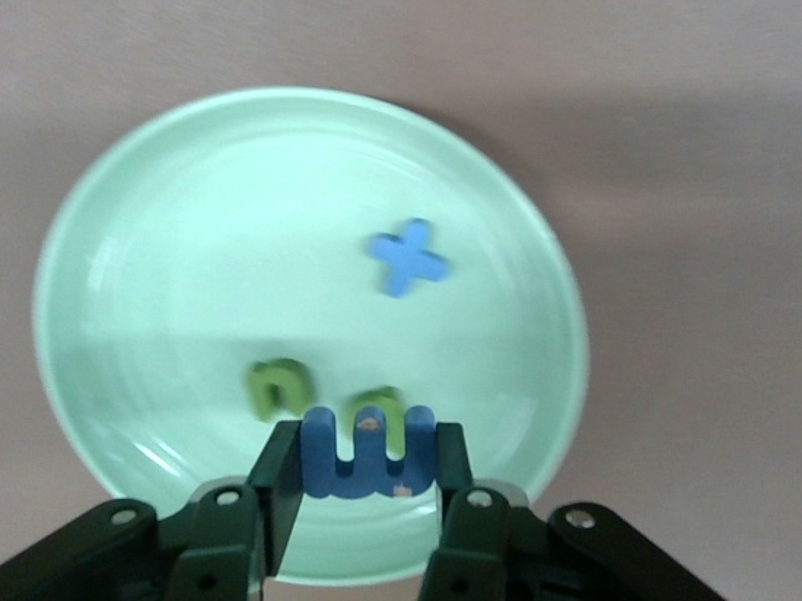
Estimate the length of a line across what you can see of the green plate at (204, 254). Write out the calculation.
Real size ≈ 19.1 cm
Edge pixels: (35, 309), (575, 285)
Size in pixels = √((575 − 35)² + (309 − 285)²) = 541 px
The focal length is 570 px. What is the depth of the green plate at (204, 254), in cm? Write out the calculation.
Distance = focal length × real size / size in pixels = 570 × 19.1 / 541 = 20.1 cm
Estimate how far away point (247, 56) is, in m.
0.200
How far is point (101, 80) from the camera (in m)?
0.205
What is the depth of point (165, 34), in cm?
19.9
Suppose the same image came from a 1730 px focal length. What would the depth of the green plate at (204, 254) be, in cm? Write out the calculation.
Distance = focal length × real size / size in pixels = 1730 × 19.1 / 541 = 61.1 cm
